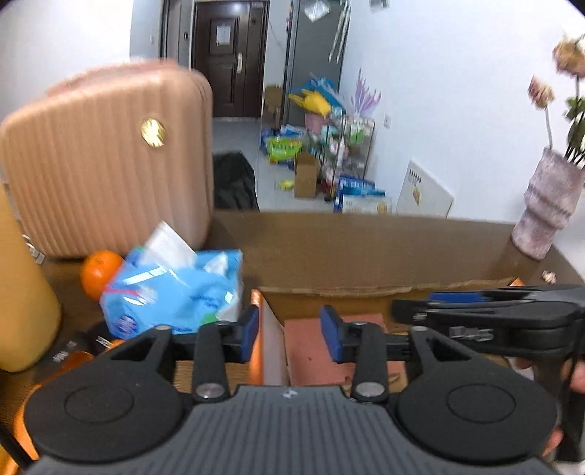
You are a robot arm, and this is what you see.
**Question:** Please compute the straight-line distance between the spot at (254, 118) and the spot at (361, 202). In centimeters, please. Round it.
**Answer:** Approximately 336 cm.

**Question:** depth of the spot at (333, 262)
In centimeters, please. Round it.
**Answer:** Its depth is about 37 cm.

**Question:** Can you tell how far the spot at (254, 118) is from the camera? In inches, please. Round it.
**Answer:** Depth: 164 in.

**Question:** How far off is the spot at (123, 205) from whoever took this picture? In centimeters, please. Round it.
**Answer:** I'd say 28 cm.

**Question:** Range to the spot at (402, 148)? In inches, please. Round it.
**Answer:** Maybe 56 in.

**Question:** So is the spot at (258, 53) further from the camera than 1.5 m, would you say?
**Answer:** yes

